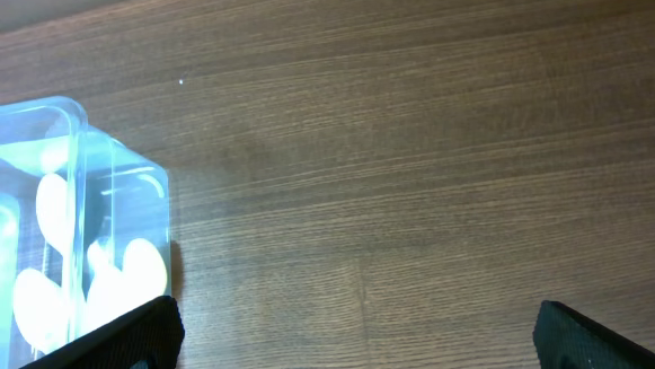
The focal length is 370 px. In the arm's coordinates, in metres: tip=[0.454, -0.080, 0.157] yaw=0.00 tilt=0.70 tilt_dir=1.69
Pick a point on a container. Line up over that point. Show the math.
Container: at (83, 190)
Spot straight below the gripper: (380, 295)
Offset right in the image ≈ -0.163 m
Offset up in the image ≈ 0.056 m
Image right, in the arm's axes = (cos(yaw), sin(yaw)) = (cos(0.00), sin(0.00)) = (1.000, 0.000)
Image up, in the arm's axes = (-sin(yaw), cos(yaw)) = (0.000, 1.000)
Move = offset right × image right + offset up × image up = -0.163 × (1.000, 0.000) + 0.056 × (0.000, 1.000) = (-0.163, 0.056) m
Goal = tip + move = (0.454, -0.080) + (-0.163, 0.056) = (0.291, -0.024) m
Length of the move = √((-0.163)² + 0.056²) = 0.172 m
Lined up before the move (within 0.02 m)? 0.172 ≥ 0.02, so no
